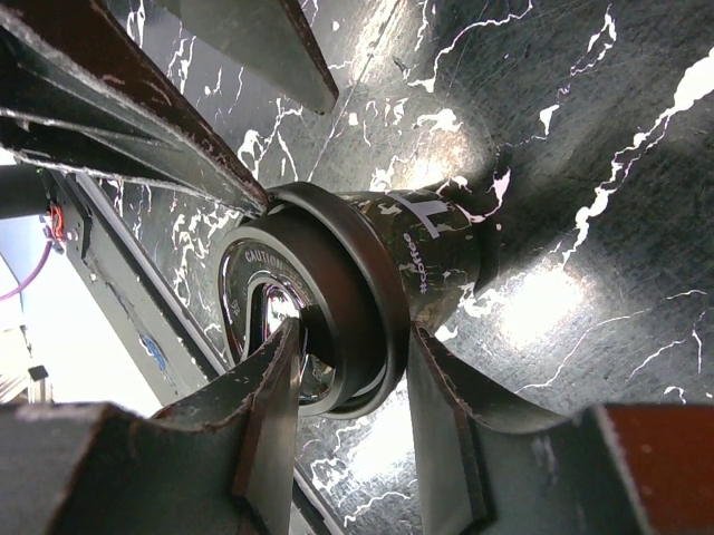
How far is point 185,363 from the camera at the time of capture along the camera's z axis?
444 millimetres

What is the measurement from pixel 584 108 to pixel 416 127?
3.01 inches

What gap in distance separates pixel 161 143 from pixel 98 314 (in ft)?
1.728

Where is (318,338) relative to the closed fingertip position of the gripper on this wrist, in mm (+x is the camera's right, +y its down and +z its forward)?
(-12, 2, -11)

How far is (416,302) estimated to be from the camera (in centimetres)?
15.2

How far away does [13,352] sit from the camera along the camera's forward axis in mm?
847

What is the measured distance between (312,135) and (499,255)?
131 mm

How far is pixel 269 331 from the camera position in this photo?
0.529 feet

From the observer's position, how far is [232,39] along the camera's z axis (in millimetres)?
155

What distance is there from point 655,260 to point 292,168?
0.202 m

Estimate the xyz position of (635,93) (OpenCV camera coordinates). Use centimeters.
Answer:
(10.0, -6.6, 15.8)

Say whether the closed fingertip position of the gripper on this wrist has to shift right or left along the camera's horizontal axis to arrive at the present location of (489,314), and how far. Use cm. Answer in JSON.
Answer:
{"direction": "right", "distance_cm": 6.6}

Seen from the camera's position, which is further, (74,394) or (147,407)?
(74,394)

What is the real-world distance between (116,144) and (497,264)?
0.536 feet

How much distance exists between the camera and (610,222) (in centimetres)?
17.4

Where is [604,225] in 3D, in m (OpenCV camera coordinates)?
(0.098, -0.019, 0.176)

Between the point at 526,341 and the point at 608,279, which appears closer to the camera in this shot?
the point at 608,279

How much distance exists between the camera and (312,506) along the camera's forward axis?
37.3cm

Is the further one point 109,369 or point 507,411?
point 109,369

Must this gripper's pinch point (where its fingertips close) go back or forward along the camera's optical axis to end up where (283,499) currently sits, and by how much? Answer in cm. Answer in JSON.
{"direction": "back", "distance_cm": 5.0}

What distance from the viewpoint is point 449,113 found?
20.5 centimetres

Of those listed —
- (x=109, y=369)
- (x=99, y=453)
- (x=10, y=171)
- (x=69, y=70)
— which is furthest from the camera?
(x=109, y=369)

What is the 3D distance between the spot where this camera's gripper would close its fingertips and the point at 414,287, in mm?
24

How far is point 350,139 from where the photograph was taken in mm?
244

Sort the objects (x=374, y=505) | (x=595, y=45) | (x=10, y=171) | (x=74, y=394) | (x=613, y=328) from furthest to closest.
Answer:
(x=74, y=394)
(x=10, y=171)
(x=374, y=505)
(x=613, y=328)
(x=595, y=45)

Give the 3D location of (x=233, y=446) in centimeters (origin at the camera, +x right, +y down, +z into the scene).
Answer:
(-1.8, 2.4, 6.1)

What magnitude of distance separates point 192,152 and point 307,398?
88mm
